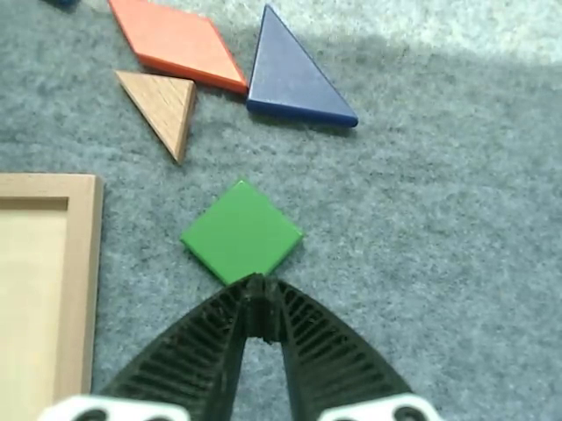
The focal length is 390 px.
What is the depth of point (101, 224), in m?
0.165
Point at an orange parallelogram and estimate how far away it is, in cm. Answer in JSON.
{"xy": [178, 43], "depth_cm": 17.0}
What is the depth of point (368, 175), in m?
0.174
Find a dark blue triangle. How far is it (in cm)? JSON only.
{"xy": [290, 87], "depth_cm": 16.8}
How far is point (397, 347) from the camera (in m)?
0.163
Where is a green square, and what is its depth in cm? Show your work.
Position in the image: (242, 237)
Edges: (209, 269), (272, 206)
Span in the image = √((272 − 209)² + (269 − 206)²) = 89 px
Physical span ≈ 3.5 cm
Depth = focal length × physical span / span in the image = 390 × 3.5 / 89 = 15.3 cm
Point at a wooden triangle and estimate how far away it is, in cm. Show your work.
Position in the image: (164, 100)
Edges: (146, 118), (194, 83)
Span in the image = √((194 − 146)² + (118 − 83)²) = 59 px
Physical span ≈ 2.5 cm
Depth = focal length × physical span / span in the image = 390 × 2.5 / 59 = 16.5 cm
